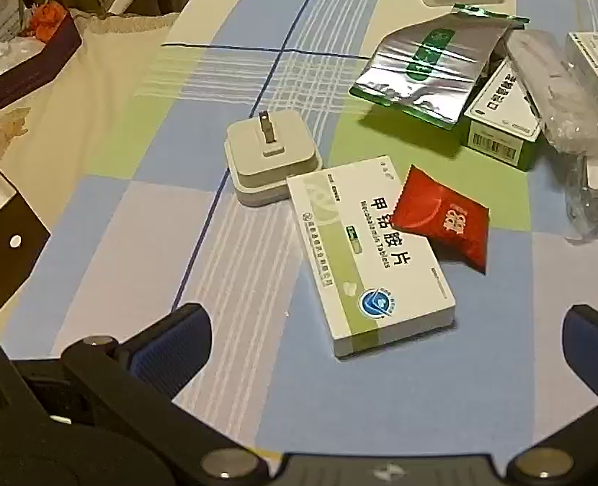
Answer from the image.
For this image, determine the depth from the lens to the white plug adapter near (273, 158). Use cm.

35.9 cm

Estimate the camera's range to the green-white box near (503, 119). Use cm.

35.6 cm

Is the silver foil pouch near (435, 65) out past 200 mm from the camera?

yes

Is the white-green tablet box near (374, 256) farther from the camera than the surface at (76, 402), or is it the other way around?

the white-green tablet box near (374, 256)

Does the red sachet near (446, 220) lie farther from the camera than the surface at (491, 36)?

no

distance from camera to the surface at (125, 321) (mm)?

331 mm

